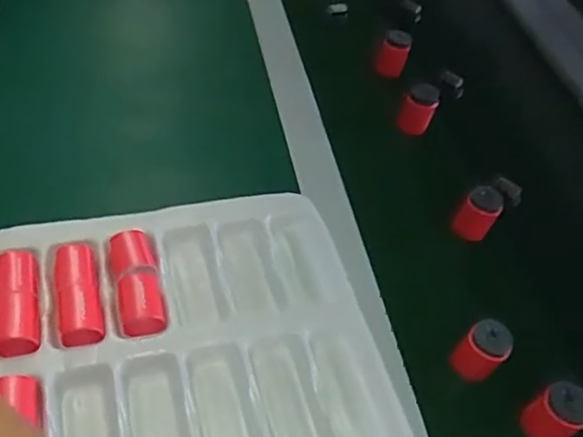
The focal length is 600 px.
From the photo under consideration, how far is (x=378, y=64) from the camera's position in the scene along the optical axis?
2.265ft

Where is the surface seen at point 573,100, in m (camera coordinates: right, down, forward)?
(0.339, -0.144, 0.782)

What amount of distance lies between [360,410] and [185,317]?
13.6cm

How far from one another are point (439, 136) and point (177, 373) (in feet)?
2.348

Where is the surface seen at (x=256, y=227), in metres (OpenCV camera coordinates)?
(-0.030, 0.008, 0.488)

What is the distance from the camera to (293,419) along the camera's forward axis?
407mm

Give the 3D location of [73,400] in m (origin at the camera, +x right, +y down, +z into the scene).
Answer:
(-0.146, 0.122, 0.382)

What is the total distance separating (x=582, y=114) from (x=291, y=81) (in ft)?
1.188

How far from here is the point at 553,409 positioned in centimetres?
41.6

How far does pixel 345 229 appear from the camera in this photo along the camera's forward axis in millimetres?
533

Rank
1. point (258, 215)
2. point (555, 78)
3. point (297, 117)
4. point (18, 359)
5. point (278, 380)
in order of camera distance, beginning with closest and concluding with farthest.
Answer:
point (18, 359)
point (278, 380)
point (258, 215)
point (297, 117)
point (555, 78)

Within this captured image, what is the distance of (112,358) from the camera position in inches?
15.18

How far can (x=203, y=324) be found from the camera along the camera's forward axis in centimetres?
41.8

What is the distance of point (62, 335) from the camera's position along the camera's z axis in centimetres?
39.1

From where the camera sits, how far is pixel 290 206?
1.648ft

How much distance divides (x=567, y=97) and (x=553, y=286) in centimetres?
24.8

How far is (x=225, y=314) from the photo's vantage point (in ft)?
1.446

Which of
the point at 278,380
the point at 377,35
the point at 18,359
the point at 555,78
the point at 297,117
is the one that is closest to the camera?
the point at 18,359

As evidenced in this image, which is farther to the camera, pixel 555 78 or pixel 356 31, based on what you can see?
pixel 555 78

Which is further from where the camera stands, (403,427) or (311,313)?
(311,313)

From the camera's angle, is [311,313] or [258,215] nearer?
[311,313]

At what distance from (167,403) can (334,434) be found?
13.7 cm

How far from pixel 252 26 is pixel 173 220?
33.5 centimetres
